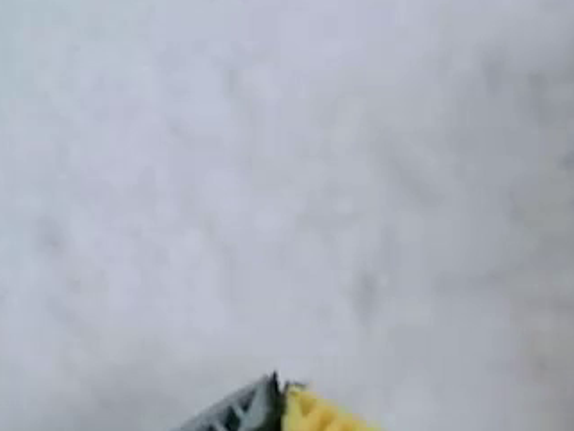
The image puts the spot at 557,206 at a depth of 176 mm.
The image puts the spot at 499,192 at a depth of 180 mm.
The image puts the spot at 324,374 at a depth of 167 mm.
